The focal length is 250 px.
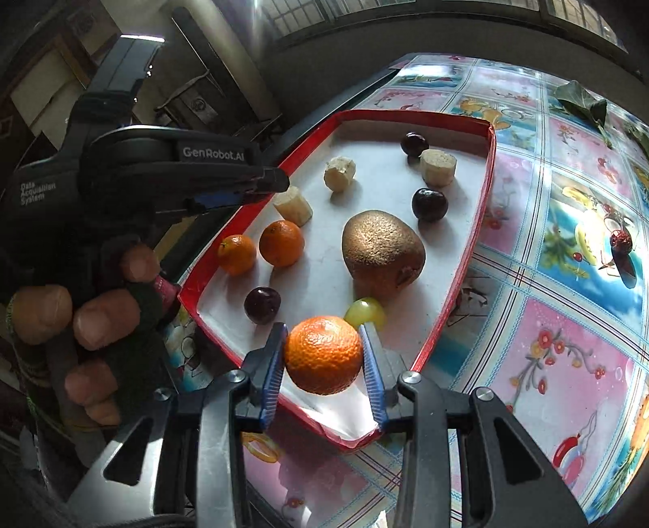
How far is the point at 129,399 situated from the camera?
7.7cm

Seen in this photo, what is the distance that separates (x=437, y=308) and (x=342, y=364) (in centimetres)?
8.1

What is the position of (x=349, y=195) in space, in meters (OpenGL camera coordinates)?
(0.026, 0.068, -0.228)

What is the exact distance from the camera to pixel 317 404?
5.45 inches

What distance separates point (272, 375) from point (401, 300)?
0.102m

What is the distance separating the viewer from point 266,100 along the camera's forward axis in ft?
5.124

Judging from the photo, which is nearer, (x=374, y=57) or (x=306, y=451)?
(x=306, y=451)

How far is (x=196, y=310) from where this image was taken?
0.214 m

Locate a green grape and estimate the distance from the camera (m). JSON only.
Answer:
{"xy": [367, 312], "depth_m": 0.137}

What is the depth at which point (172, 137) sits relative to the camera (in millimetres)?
72

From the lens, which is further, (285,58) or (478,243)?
(285,58)

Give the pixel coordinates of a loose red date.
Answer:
(620, 239)

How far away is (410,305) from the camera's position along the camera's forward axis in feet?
0.493

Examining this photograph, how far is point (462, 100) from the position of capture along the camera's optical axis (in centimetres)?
26.2

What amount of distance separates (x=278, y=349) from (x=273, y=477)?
106 millimetres

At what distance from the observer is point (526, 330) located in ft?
0.366

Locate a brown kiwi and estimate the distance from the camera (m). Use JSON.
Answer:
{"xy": [381, 250], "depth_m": 0.133}

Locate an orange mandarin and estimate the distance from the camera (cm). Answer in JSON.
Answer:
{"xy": [323, 355], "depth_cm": 9.5}

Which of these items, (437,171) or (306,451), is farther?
(437,171)

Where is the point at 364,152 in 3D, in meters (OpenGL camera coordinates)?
(0.048, 0.130, -0.258)

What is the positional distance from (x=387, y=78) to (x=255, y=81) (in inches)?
61.57
